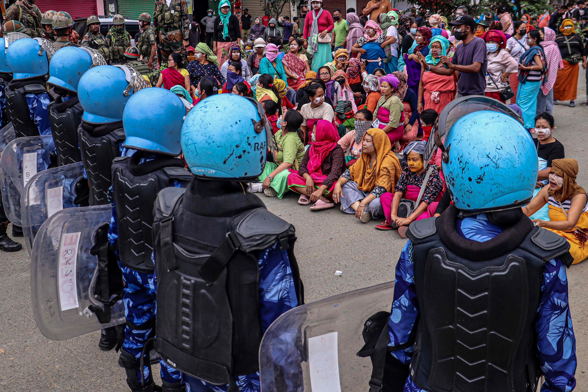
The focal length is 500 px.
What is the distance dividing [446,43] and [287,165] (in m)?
3.72

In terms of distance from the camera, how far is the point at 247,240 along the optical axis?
1.62 meters

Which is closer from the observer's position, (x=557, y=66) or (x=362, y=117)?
(x=362, y=117)

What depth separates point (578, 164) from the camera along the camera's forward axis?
22.9ft

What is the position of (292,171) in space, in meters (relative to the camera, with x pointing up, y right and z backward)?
(0.32, -0.02, -6.59)

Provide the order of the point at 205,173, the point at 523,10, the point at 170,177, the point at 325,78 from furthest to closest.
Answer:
the point at 523,10 → the point at 325,78 → the point at 170,177 → the point at 205,173

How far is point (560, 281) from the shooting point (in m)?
1.46

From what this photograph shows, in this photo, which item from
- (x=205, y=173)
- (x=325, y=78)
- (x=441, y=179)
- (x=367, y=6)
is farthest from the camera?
(x=367, y=6)

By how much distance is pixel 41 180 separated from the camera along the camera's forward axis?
3445 millimetres

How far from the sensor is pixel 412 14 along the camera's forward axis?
1302cm

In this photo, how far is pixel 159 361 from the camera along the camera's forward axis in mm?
2721

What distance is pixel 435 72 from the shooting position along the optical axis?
733 cm

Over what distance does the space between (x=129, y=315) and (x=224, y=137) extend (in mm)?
1382

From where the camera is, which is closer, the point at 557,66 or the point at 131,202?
the point at 131,202

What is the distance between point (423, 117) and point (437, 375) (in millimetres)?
4746

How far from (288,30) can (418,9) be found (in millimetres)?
6119

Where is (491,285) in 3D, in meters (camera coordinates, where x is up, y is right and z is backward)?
(-0.26, 0.58, -1.48)

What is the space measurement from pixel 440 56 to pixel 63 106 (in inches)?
234

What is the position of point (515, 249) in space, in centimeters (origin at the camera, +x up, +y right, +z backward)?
(-16, 65, -146)

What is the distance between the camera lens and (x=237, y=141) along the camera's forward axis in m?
1.68

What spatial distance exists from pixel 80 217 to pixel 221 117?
161cm

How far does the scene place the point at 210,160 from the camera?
66.6 inches

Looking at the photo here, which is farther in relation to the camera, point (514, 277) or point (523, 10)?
point (523, 10)
